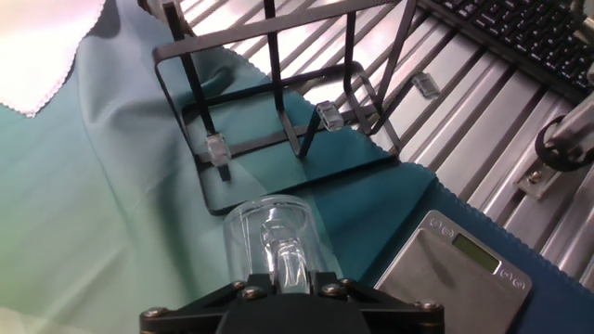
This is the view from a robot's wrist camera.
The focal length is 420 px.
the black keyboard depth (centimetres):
47.8
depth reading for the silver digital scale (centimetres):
36.2
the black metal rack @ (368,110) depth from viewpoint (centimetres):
44.9
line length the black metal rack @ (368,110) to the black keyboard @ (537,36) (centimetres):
21.7
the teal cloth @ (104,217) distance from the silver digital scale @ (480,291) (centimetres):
34.4
